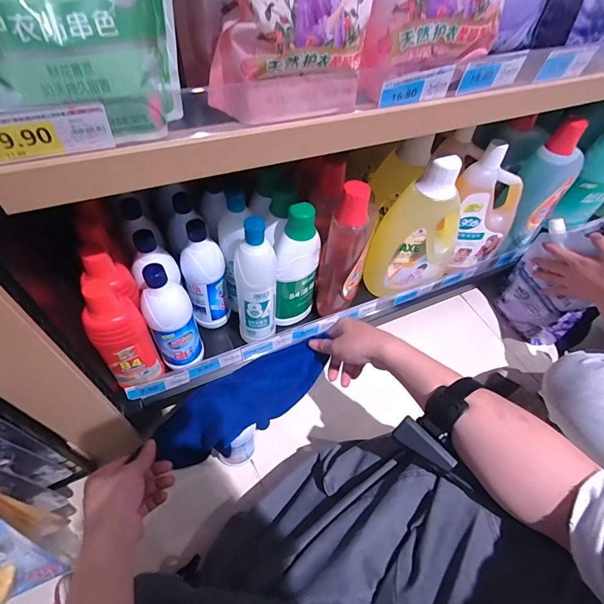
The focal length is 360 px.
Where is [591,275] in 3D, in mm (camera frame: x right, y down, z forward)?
(513, -47, 641)

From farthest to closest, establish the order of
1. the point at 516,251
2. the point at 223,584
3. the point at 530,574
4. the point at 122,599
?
the point at 516,251
the point at 223,584
the point at 530,574
the point at 122,599

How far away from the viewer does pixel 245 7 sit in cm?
28.2

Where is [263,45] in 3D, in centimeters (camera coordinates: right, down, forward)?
(-3.2, -21.3, 29.9)

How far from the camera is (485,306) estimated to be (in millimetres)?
868

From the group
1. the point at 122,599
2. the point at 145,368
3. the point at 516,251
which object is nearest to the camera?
the point at 122,599

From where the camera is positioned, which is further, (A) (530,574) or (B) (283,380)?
(B) (283,380)

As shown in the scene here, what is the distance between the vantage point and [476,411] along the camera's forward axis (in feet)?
1.241

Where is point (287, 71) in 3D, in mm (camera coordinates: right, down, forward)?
(-13, -207, 325)

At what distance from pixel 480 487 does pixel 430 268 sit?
41.9cm

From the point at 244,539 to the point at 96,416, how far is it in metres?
0.260

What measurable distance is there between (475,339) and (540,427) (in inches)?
20.69

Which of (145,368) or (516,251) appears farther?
(516,251)

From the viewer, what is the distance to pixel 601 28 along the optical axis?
49.8cm

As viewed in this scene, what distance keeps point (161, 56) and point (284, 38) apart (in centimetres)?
10.8

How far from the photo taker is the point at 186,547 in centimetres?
54.4

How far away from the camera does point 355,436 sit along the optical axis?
2.160 feet

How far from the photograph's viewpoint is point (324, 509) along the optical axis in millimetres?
474

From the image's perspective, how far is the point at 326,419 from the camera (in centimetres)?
67.2

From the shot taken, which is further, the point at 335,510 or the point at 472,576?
the point at 335,510

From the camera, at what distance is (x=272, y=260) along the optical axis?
0.524 metres

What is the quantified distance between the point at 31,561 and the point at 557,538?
1.747 ft
